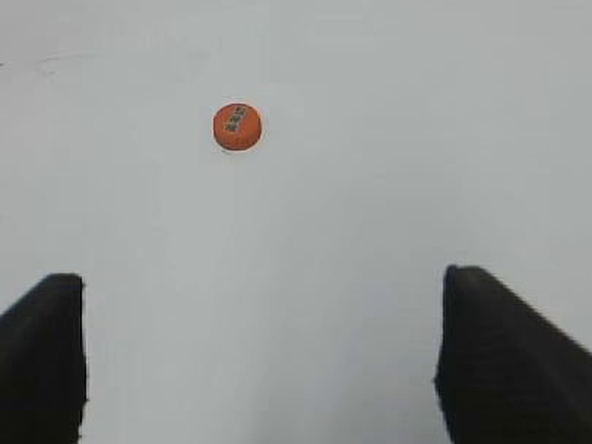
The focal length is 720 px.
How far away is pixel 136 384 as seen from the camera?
35.4 centimetres

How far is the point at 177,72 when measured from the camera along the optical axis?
0.47m

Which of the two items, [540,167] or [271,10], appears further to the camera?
[271,10]

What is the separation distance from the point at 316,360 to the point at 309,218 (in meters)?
0.08

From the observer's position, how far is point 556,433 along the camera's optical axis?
8.1 centimetres

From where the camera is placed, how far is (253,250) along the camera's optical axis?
0.39 m

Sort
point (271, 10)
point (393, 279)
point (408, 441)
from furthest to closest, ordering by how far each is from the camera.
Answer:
point (271, 10) → point (393, 279) → point (408, 441)

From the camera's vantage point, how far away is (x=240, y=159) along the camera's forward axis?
1.398 feet

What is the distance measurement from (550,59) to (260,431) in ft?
0.97

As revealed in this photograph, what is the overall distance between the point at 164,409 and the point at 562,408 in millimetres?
290

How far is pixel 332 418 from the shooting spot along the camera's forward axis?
1.131 feet

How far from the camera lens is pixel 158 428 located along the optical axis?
343 mm

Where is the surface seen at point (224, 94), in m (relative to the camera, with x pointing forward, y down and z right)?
(0.455, -0.082, -0.046)

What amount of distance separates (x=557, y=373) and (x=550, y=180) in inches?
13.68

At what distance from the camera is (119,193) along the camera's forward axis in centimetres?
41.5

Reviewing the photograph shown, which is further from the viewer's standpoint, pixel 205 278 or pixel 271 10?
pixel 271 10

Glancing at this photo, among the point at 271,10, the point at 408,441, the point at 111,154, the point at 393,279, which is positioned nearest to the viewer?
the point at 408,441

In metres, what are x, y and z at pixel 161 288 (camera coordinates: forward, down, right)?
(0.382, 0.035, -0.071)

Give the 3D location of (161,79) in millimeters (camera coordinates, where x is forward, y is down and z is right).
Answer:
(463, -93, -88)

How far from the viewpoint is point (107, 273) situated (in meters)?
0.39

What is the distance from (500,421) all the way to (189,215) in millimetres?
322

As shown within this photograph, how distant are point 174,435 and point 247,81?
0.23m

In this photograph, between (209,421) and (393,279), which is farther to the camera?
(393,279)
